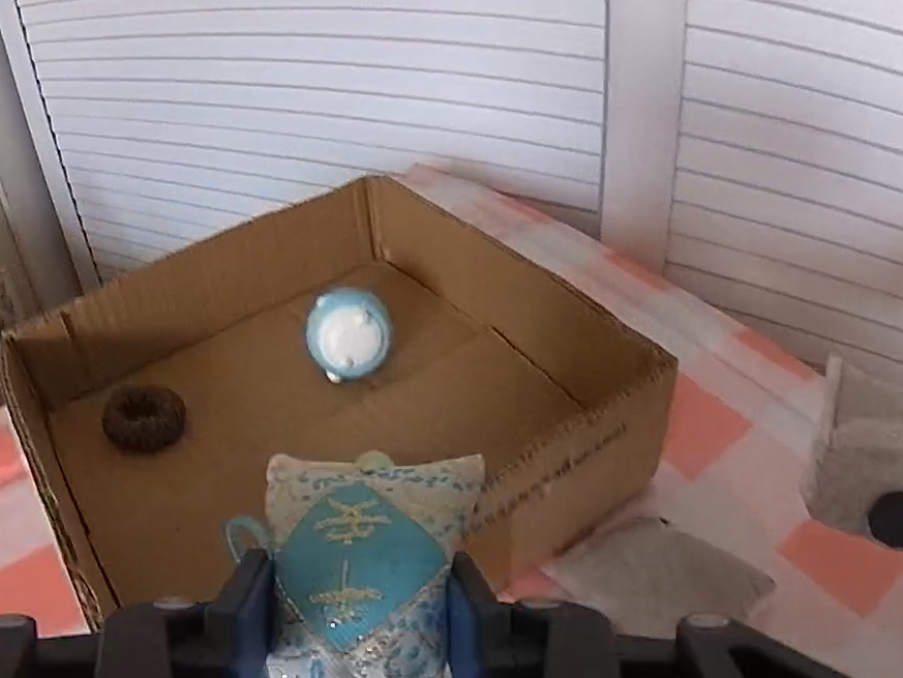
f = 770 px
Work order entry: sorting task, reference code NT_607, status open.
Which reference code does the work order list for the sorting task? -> The sorting task's reference code is NT_607.
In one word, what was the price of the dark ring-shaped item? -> Unknown
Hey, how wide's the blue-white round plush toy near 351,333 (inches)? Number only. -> 1.8
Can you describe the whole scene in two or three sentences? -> A gripper holds a small blue and cream decorated pouch in front of an open cardboard box. Inside the box are a round blue and white object and a dark brown ring-shaped item. Greyish fabric items lie to the right of the box, and white slatted panels stand behind it.
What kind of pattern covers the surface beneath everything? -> Pink and white checks
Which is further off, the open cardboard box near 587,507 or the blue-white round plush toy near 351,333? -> blue-white round plush toy
